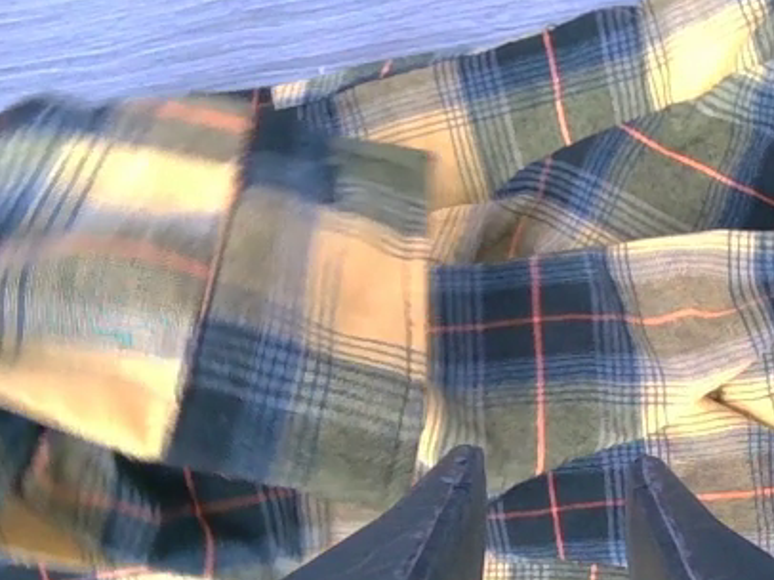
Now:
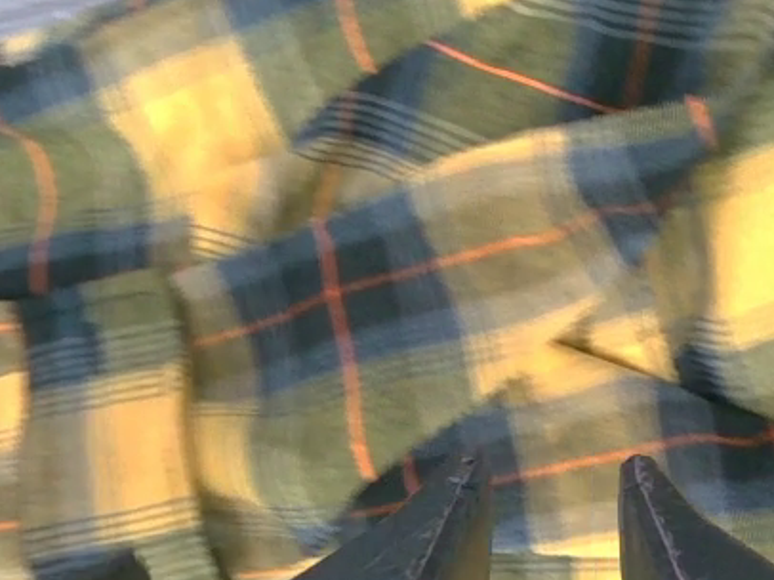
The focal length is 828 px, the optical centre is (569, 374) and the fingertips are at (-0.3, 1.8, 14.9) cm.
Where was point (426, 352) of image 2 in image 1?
[605, 384]
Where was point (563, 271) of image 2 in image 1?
[728, 340]
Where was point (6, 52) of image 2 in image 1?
[279, 96]
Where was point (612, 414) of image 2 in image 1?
[739, 460]
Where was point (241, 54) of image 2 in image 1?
[464, 119]
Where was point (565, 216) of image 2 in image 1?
[741, 300]
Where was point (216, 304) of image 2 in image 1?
[424, 310]
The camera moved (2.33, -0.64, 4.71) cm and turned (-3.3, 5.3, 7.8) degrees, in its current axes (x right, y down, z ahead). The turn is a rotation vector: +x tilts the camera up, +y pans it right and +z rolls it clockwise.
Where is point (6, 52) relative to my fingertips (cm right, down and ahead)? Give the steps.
Match in image 1: (279, 96)
Lens distortion: small
With the camera's turn undone = (279, 96) rotated by (3.3, -5.3, -7.8) degrees = (142, 80)
Disparity in x = 142 - 6 = 136 px
Pixels from centre = 142 - 569 = -427 px
Depth = (focal length · move right - pixels from centre · move ahead) / disparity = (828 · 2.33 - (-427) · 4.71) / 136 = (1929.24 - (-2011.17)) / 136 = 3940.41 / 136 = 29.0 cm
Right of the camera ≈ -20.0 cm
Down from the camera ≈ -11.5 cm
Offset = (right, down, depth) - fingertips = (-20.0, -11.5, 29.0) - (-0.3, 1.8, 14.9) = (-19.7, -13.3, 14.1) cm
Between the fingers? no
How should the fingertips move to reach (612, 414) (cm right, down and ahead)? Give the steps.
Match in image 1: (739, 460)
Lens distortion: small
With the camera's turn undone = (739, 460) rotated by (3.3, -5.3, -7.8) degrees = (667, 393)
Disparity in x = 667 - 612 = 55 px
Pixels from centre = 667 - 569 = 98 px
Depth = (focal length · move right - pixels from centre · move ahead) / disparity = (828 · 2.33 - 98 · 4.71) / 55 = (1929.24 - 461.58) / 55 = 1467.66 / 55 = 26.7 cm
Right of the camera = (x - centre x) · depth / focal length = (612 - 569) · 26.7 / 828 = 1.4 cm
Down from the camera = (y - centre y) · depth / focal length = (414 - 374) · 26.7 / 828 = 1.3 cm
Offset = (right, down, depth) - fingertips = (1.4, 1.3, 26.7) - (-0.3, 1.8, 14.9) = (1.7, -0.5, 11.8) cm
Between the fingers? no
